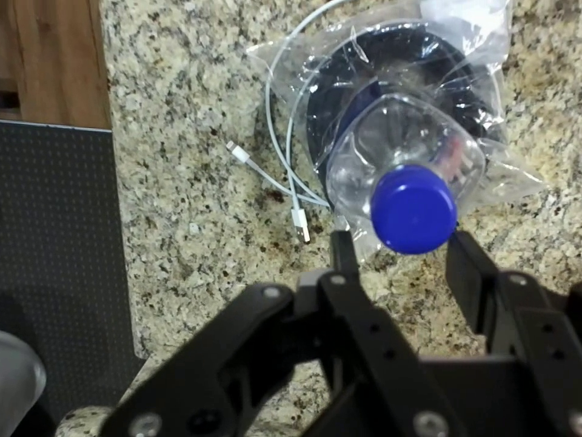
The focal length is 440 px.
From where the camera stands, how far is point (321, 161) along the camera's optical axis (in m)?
0.300

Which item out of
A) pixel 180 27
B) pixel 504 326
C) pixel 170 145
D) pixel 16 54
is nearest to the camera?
pixel 504 326

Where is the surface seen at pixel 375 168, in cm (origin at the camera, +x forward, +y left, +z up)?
(20.1, -3.9, 2.3)

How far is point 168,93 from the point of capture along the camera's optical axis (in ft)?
1.087

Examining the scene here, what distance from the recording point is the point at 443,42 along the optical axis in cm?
27.2

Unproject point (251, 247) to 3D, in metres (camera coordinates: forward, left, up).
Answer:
(0.369, 0.032, -0.024)

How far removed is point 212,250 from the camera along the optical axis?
1.230 feet

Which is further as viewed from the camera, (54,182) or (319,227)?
(54,182)

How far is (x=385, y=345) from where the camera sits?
0.301 feet

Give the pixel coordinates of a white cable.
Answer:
[268, 115]

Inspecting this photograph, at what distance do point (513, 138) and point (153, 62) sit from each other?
262mm

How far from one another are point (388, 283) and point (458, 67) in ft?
0.577

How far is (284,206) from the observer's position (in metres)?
0.351

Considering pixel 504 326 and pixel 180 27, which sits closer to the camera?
pixel 504 326

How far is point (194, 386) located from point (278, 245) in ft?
0.906

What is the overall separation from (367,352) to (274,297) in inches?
1.38

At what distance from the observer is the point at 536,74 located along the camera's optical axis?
0.947ft

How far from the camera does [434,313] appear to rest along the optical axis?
36.7 cm

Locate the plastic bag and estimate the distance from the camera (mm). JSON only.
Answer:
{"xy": [497, 170], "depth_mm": 313}
